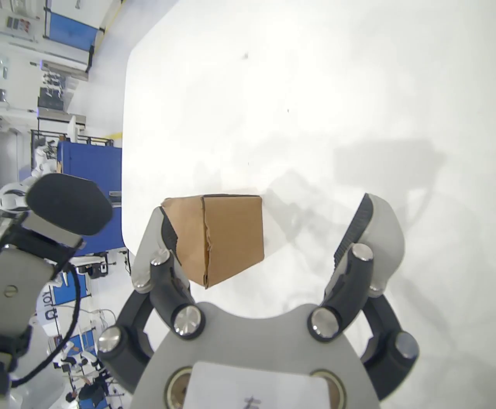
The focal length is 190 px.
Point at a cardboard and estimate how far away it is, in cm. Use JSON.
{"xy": [219, 230], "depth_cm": 16.6}
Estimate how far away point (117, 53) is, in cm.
293.6
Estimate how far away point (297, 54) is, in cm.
18.9
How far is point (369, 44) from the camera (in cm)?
14.9
